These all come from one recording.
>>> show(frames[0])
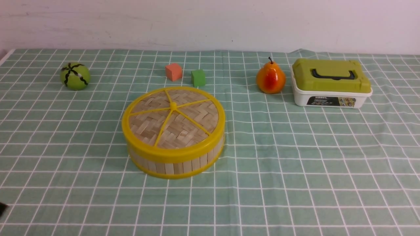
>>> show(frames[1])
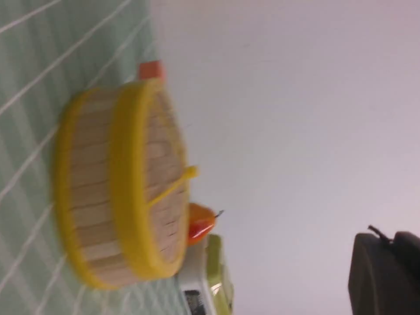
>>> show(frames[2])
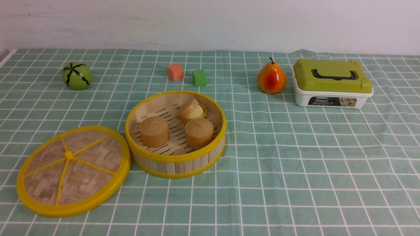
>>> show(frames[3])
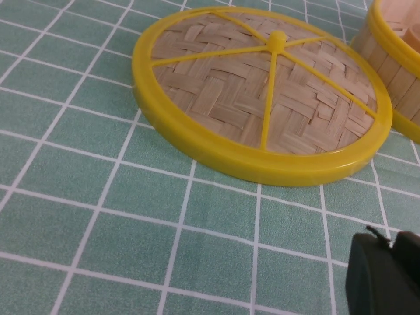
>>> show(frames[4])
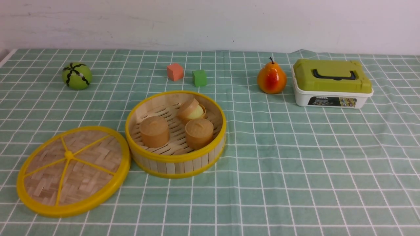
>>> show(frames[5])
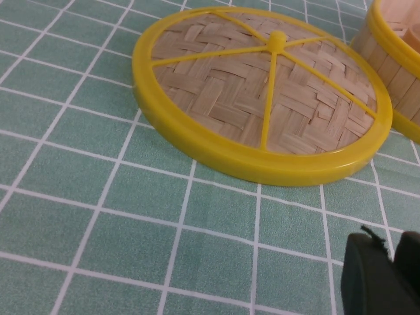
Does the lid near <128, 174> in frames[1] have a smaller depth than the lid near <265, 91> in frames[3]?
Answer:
No
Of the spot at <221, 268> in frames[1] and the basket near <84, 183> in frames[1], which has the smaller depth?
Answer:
The basket near <84, 183> in frames[1]
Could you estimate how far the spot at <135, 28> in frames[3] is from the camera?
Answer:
36.6 cm
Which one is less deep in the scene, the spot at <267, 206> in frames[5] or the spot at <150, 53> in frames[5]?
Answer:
The spot at <267, 206> in frames[5]
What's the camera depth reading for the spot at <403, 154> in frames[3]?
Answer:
33.2 cm
